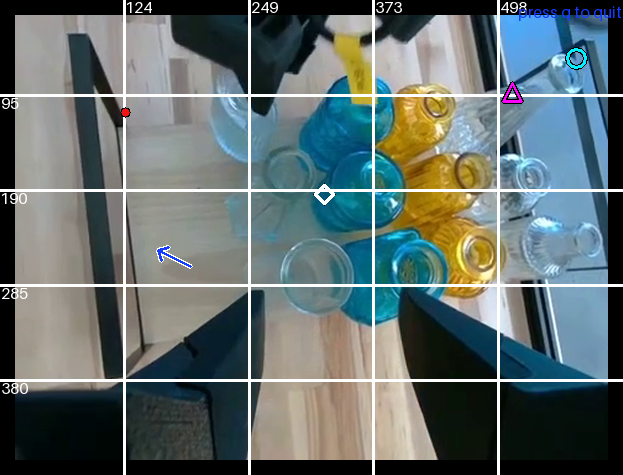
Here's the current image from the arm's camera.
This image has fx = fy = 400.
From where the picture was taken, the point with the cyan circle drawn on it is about 359 mm away.
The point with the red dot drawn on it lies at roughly 405 mm from the camera.
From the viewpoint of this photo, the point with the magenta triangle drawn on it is 370 mm away.
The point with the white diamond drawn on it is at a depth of 352 mm.
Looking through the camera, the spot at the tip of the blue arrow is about 354 mm away.
